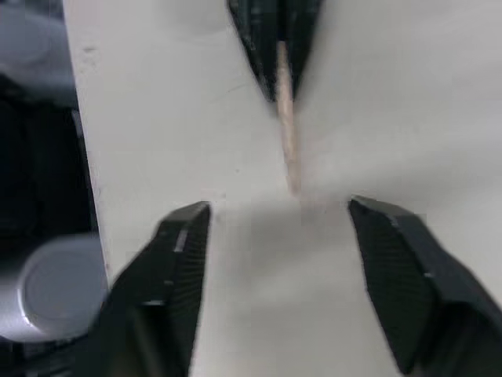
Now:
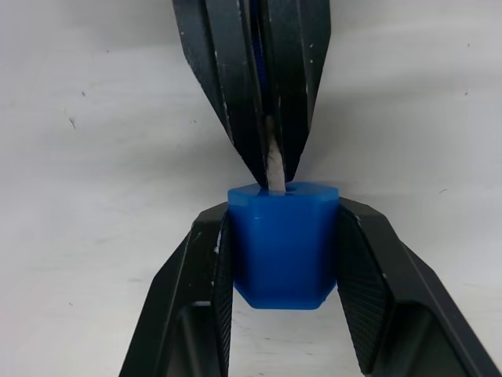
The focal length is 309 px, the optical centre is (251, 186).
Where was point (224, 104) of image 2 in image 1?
moved
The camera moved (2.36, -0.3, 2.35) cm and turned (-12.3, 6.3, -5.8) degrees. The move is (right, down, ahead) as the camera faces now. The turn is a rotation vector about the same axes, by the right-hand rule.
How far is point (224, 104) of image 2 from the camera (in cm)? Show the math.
Same point in image 1: it moved, so can't triangulate
Estimated depth ≈ 7.0 cm
